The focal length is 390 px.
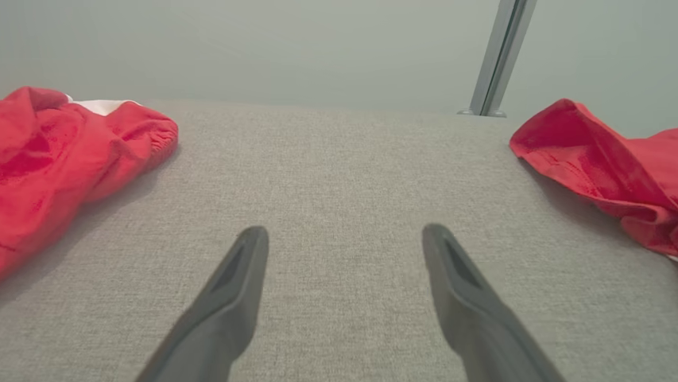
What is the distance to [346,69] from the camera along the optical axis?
72.8 cm

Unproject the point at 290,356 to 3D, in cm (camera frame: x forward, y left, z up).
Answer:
(16.8, 2.1, -7.3)

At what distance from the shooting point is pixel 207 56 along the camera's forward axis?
69.3 centimetres

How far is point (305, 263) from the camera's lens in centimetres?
21.2

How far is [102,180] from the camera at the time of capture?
0.229m

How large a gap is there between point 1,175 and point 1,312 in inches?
3.15

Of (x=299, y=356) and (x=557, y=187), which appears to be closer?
(x=299, y=356)

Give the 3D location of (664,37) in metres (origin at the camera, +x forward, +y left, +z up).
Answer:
(0.731, -0.639, 0.304)

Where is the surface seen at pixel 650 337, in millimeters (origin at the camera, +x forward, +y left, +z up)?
(189, -164, -77)

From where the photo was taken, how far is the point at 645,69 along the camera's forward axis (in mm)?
768

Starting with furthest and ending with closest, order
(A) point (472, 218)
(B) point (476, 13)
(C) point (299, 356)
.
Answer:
(B) point (476, 13) → (A) point (472, 218) → (C) point (299, 356)

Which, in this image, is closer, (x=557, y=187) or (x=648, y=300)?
(x=648, y=300)

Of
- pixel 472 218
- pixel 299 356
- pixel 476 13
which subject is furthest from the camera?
pixel 476 13

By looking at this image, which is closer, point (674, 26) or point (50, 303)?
point (50, 303)

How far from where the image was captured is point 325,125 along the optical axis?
370 mm

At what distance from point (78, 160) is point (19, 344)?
9.9cm

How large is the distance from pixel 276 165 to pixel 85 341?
6.59 inches

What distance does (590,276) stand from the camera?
22.0 cm

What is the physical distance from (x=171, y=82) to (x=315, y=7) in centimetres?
29.0

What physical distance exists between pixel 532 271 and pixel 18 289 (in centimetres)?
27.2

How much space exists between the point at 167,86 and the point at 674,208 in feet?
2.420

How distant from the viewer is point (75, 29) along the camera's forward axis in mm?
649

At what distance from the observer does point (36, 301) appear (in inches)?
7.23
